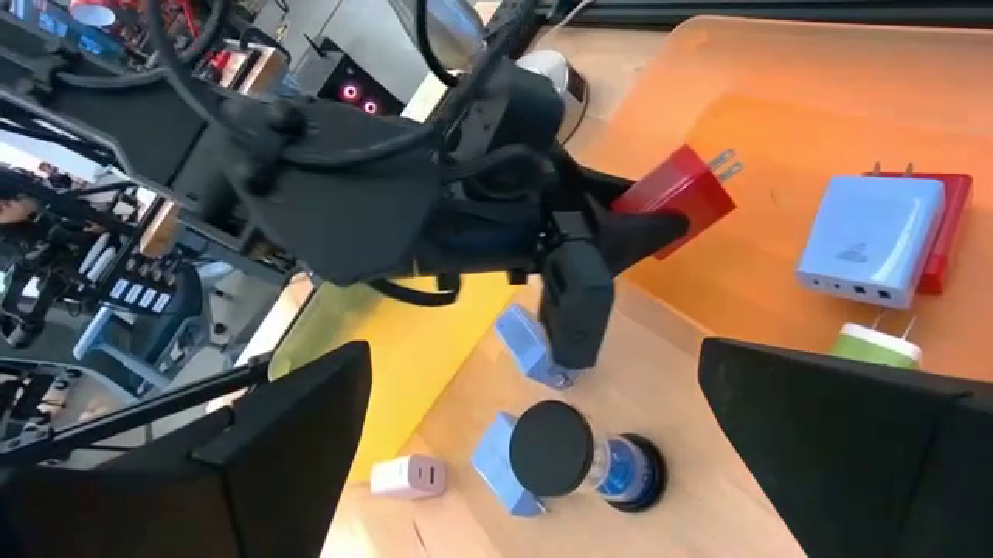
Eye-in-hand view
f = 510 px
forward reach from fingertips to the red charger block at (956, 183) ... 14.9 cm
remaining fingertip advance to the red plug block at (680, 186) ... 18.3 cm
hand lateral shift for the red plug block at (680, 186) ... right by 9.2 cm
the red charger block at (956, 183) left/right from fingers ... right by 21.6 cm
